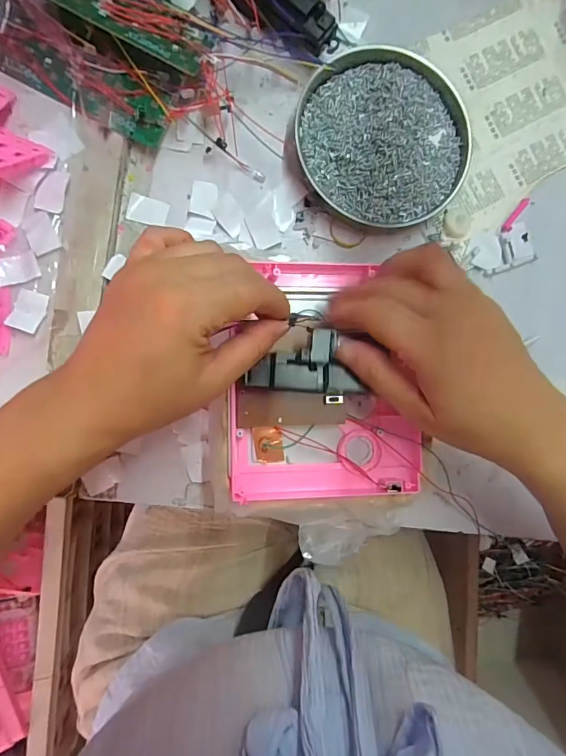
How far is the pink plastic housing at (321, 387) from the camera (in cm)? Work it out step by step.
Endpoints: (324, 263), (324, 499)
Physical span ≈ 16.5 cm
Span in the image = 499 - 263 = 236 px
Focal length ≈ 430 px
Distance = focal length · physical span / span in the image = 430 · 16.5 / 236 = 30.1 cm
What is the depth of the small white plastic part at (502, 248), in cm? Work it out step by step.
Endpoints: (468, 263), (531, 240)
Physical span ≈ 5.6 cm
Span in the image = √((531 - 468)² + (263 - 240)²) = 67 px
Distance = focal length · physical span / span in the image = 430 · 5.6 / 67 = 35.9 cm
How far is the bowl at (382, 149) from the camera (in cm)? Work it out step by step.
Endpoints: (382, 45), (382, 232)
Physical span ≈ 14.7 cm
Span in the image = 232 - 45 = 187 px
Distance = focal length · physical span / span in the image = 430 · 14.7 / 187 = 33.8 cm
